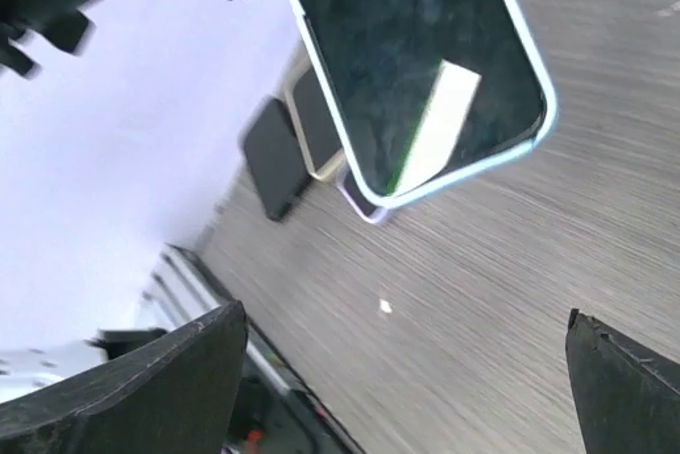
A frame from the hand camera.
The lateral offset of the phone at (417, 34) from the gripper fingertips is 4 mm right.
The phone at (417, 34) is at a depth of 202 mm.
